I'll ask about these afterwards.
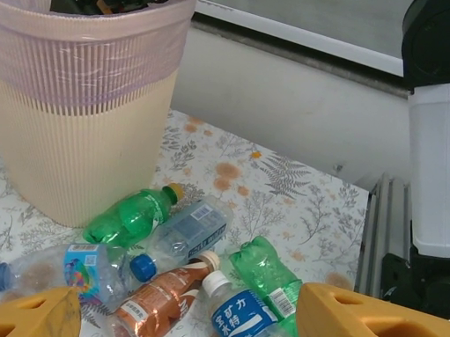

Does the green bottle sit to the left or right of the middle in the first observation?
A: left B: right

A

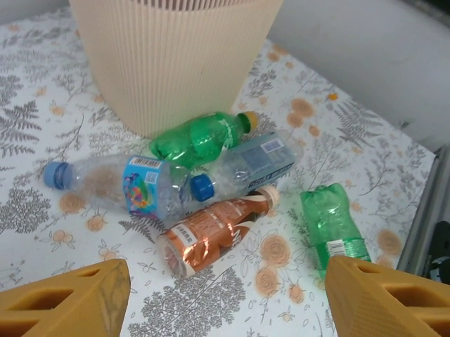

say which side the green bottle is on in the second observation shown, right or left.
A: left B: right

B

